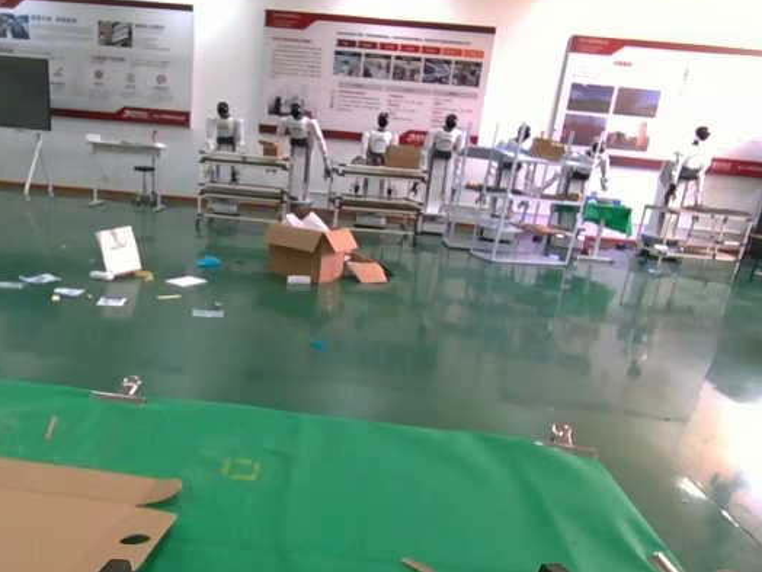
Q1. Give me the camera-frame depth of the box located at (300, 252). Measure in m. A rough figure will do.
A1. Approx. 4.26 meters

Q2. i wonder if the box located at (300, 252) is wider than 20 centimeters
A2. Yes

